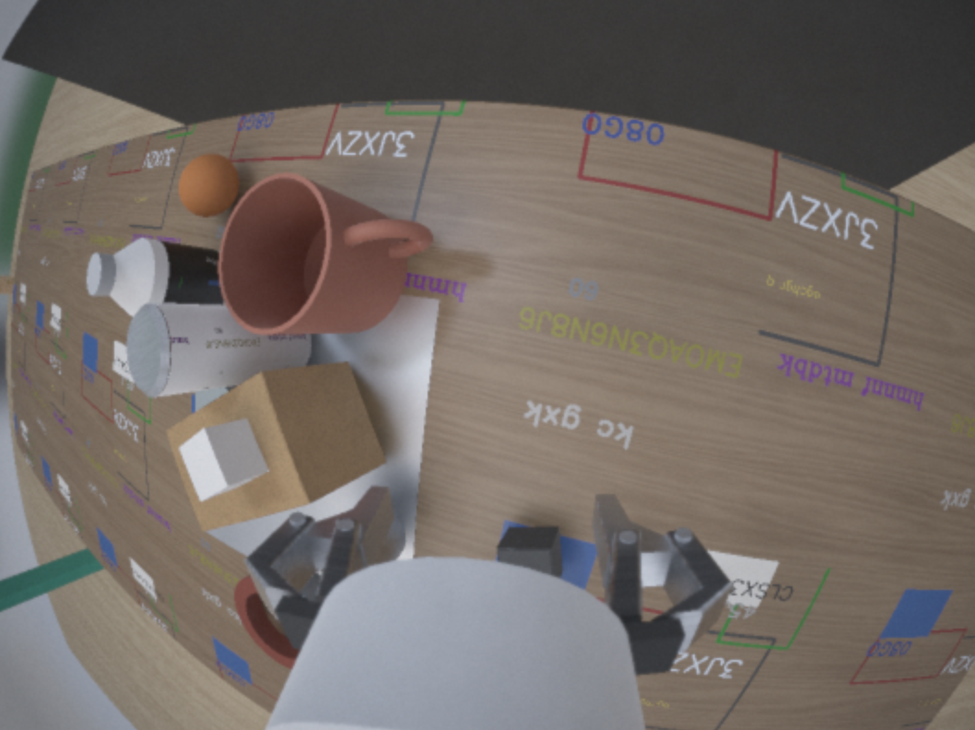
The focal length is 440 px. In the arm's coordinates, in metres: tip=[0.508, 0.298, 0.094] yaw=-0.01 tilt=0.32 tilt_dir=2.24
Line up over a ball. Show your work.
Ball: at (209, 185)
Where the gripper would land: (557, 419)
Gap right in the image ~ -0.274 m
Gap up in the image ~ 0.172 m
Image right, in the arm's axes = (cos(yaw), sin(yaw)) = (cos(-0.01), sin(-0.01)) = (1.000, -0.010)
Image up, in the arm's axes = (-sin(yaw), cos(yaw)) = (0.010, 1.000)
Move = gap right * image right + gap up * image up = -0.274 * (1.000, -0.010) + 0.172 * (0.010, 1.000) = (-0.272, 0.175) m
Goal = tip + move = (0.508, 0.298) + (-0.272, 0.175) = (0.236, 0.473) m
Length of the move = sqrt((-0.272)**2 + 0.175**2) = 0.323 m
Lined up already (within 0.02 m)? 0.323 >= 0.02, so no
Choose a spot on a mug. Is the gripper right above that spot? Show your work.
Mug: at (292, 259)
Where the gripper would land: (557, 419)
Gap right in the image ~ -0.190 m
Gap up in the image ~ 0.105 m
Image right, in the arm's axes = (cos(yaw), sin(yaw)) = (cos(-0.01), sin(-0.01)) = (1.000, -0.010)
Image up, in the arm's axes = (-sin(yaw), cos(yaw)) = (0.010, 1.000)
Move = gap right * image right + gap up * image up = -0.190 * (1.000, -0.010) + 0.105 * (0.010, 1.000) = (-0.189, 0.107) m
Goal = tip + move = (0.508, 0.298) + (-0.189, 0.107) = (0.319, 0.405) m
Length of the move = sqrt((-0.189)**2 + 0.107**2) = 0.217 m
Lined up (within 0.02 m)? 0.217 >= 0.02, so no
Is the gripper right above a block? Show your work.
Block: at (533, 550)
Where the gripper would land: (557, 419)
Gap right in the image ~ -0.007 m
Gap up in the image ~ -0.074 m
Image right, in the arm's axes = (cos(yaw), sin(yaw)) = (cos(-0.01), sin(-0.01)) = (1.000, -0.010)
Image up, in the arm's axes = (-sin(yaw), cos(yaw)) = (0.010, 1.000)
Move = gap right * image right + gap up * image up = -0.007 * (1.000, -0.010) + (-0.074) * (0.010, 1.000) = (-0.008, -0.074) m
Goal = tip + move = (0.508, 0.298) + (-0.008, -0.074) = (0.500, 0.224) m
Length of the move = sqrt((-0.008)**2 + (-0.074)**2) = 0.074 m
Lined up (within 0.02 m)? 0.074 >= 0.02, so no
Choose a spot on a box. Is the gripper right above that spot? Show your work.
Box: at (292, 439)
Where the gripper would land: (557, 419)
Gap right in the image ~ -0.134 m
Gap up in the image ~ -0.006 m
Image right, in the arm's axes = (cos(yaw), sin(yaw)) = (cos(-0.01), sin(-0.01)) = (1.000, -0.010)
Image up, in the arm's axes = (-sin(yaw), cos(yaw)) = (0.010, 1.000)
Move = gap right * image right + gap up * image up = -0.134 * (1.000, -0.010) + (-0.006) * (0.010, 1.000) = (-0.134, -0.005) m
Goal = tip + move = (0.508, 0.298) + (-0.134, -0.005) = (0.374, 0.293) m
Length of the move = sqrt((-0.134)**2 + (-0.005)**2) = 0.134 m
Lined up (within 0.02 m)? 0.134 >= 0.02, so no
